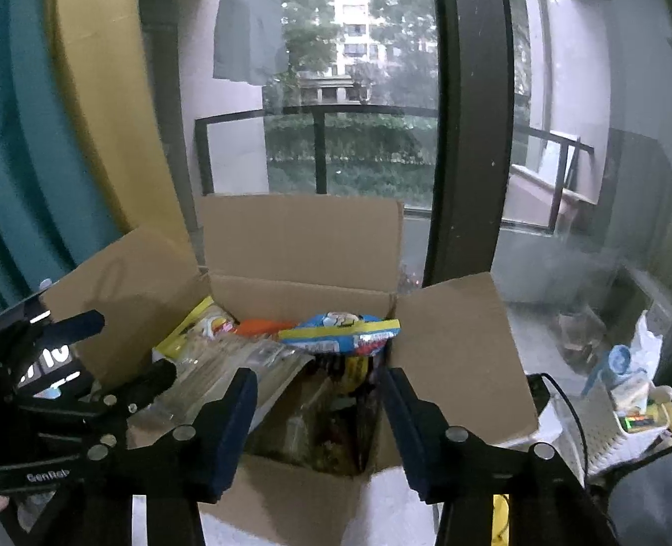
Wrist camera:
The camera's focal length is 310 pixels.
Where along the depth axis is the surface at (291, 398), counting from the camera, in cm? 26.7 cm
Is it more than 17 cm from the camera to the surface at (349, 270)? yes
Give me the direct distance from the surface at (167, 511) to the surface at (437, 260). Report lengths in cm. 35.8 cm
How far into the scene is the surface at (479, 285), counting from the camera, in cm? 29.8 cm
